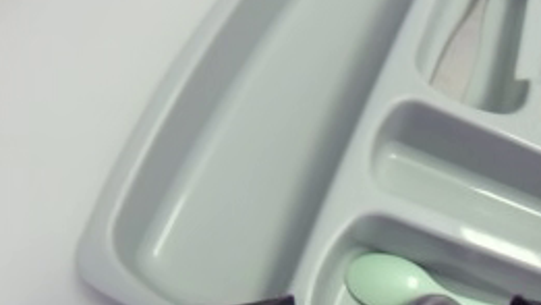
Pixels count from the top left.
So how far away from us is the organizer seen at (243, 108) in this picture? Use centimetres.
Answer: That's 23.7 centimetres.
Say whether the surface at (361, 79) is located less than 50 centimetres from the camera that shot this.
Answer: Yes
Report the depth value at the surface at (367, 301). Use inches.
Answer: 7.3 inches or so.
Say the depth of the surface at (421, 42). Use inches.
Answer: The depth is 8.0 inches.
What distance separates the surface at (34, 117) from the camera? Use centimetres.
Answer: Approximately 24.1 centimetres.
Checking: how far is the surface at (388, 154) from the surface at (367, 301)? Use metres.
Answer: Approximately 0.066 metres.
